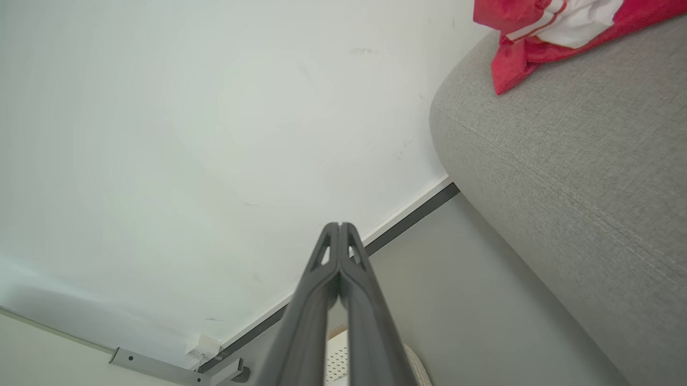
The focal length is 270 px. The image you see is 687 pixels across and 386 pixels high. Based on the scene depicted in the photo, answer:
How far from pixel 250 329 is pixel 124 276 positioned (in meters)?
0.426

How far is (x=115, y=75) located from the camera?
0.466 meters

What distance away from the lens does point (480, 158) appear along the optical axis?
297 millimetres

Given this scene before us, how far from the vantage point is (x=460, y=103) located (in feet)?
1.117

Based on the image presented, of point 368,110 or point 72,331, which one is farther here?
point 72,331

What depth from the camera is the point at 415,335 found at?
558 mm

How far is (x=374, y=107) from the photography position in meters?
0.554

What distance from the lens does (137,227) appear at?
65.3 cm

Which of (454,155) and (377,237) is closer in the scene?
(454,155)

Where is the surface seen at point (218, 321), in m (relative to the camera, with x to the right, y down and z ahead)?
(-0.433, 0.381, 0.906)

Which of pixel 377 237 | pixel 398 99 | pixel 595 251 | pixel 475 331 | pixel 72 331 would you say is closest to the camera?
pixel 595 251

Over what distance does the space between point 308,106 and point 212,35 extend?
0.205m

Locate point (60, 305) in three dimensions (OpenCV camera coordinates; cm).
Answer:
(-89.8, 29.5, 78.1)

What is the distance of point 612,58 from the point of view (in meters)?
0.190

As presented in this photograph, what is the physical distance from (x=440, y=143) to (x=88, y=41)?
2.069ft

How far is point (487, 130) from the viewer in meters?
0.284

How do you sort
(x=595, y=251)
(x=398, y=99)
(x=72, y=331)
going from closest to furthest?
(x=595, y=251)
(x=398, y=99)
(x=72, y=331)

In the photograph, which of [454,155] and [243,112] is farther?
[243,112]

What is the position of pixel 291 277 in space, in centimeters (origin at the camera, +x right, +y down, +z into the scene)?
(-16.1, 20.3, 82.0)

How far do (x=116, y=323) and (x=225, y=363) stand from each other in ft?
1.310

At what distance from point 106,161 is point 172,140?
0.164 metres

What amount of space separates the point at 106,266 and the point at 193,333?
1.235 ft

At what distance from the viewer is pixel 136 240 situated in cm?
67.7
